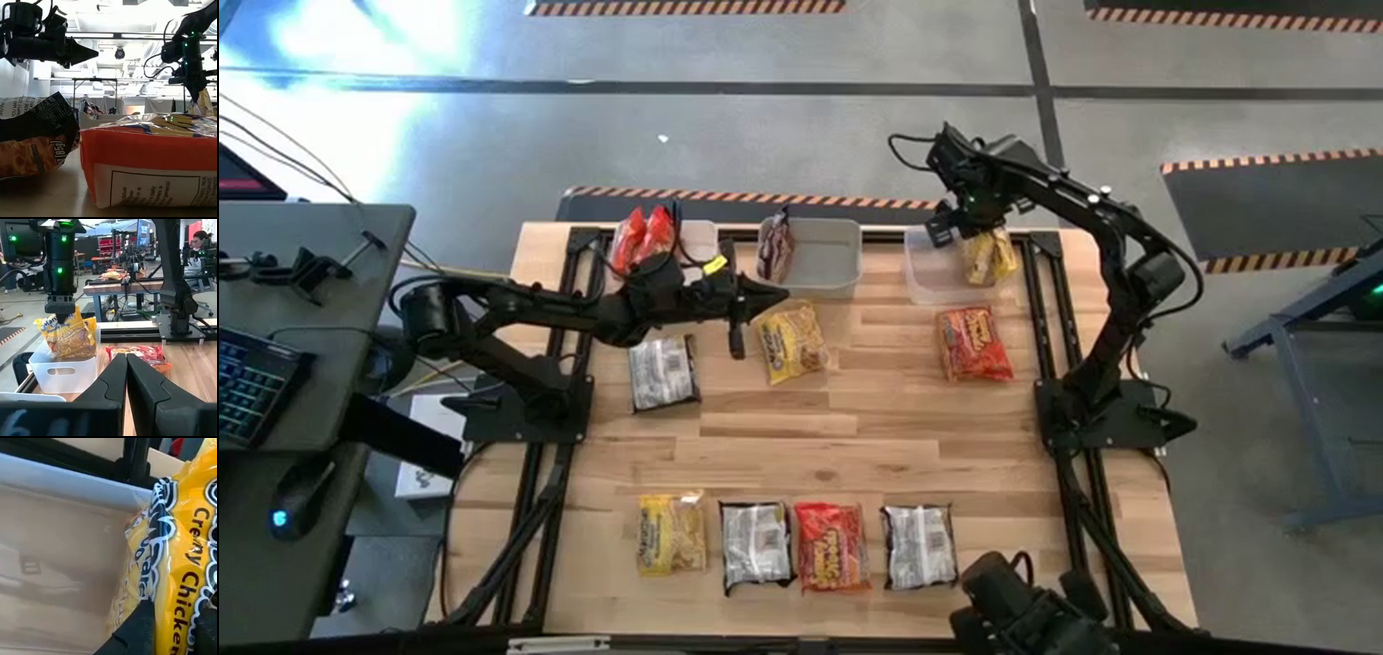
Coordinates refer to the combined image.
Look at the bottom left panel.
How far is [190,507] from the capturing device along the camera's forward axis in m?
0.10

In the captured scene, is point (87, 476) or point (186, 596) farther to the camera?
point (87, 476)

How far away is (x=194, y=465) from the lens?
4.14 inches

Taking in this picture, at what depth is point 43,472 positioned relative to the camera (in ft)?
0.69

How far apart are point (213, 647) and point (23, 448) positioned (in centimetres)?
18.8

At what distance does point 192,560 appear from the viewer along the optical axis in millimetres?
93

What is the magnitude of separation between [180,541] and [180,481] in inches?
0.97

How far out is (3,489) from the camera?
219 mm

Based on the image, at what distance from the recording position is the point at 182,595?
90 millimetres

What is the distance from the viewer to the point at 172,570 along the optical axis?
3.64 inches

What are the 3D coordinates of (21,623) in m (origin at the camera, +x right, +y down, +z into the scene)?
(-0.068, 0.061, 0.231)

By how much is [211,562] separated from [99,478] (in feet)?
0.45

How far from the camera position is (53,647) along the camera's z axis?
0.775ft

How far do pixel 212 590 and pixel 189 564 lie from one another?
0.01 meters

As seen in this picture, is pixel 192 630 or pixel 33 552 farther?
pixel 33 552

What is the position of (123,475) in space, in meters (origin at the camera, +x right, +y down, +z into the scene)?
(0.012, -0.051, 0.209)

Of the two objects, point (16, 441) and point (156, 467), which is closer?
point (16, 441)
